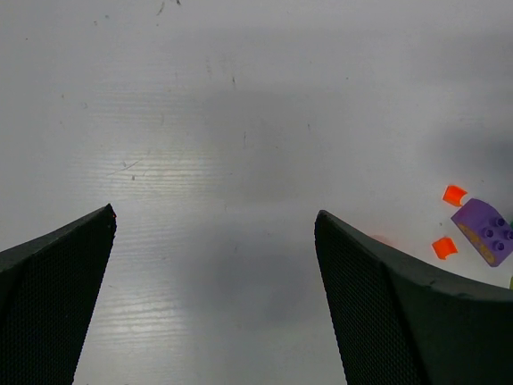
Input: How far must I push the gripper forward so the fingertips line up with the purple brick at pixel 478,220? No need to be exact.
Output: 10 cm more.
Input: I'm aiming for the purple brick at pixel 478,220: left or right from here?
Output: Right, that's it.
